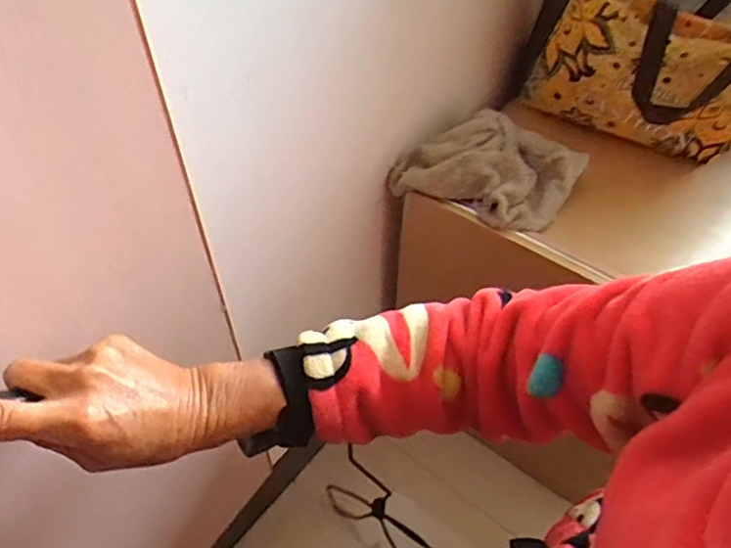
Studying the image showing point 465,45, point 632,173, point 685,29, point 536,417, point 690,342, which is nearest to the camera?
point 690,342

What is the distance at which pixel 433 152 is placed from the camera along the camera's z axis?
720 mm

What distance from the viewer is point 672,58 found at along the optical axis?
677 millimetres

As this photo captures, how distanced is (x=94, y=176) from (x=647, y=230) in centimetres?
61.9

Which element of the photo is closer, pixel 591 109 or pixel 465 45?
pixel 591 109

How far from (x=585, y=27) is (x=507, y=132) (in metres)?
0.157

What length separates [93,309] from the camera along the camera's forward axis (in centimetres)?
39.7

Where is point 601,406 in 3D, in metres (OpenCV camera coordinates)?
(0.132, 0.074, 0.326)

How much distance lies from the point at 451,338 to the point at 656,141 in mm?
543

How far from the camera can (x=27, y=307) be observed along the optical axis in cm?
36.1

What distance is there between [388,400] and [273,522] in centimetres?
117.2

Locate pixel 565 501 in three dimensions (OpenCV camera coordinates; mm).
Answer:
(328, 373, 955)

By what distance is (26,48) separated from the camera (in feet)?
0.968

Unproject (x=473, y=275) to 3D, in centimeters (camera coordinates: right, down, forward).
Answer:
(14.4, 0.2, 77.9)

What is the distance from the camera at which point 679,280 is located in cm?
30.5

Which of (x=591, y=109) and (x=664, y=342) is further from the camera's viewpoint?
(x=591, y=109)

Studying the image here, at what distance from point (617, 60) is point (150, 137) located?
0.572 meters

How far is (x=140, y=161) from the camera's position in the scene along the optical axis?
0.387 metres

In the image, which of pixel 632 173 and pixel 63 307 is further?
pixel 632 173

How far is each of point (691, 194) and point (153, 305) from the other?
0.682 metres

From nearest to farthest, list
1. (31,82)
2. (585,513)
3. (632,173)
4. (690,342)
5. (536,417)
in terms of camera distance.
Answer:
(690,342), (31,82), (536,417), (585,513), (632,173)

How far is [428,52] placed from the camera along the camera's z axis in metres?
1.047

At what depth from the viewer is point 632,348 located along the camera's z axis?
0.305 metres
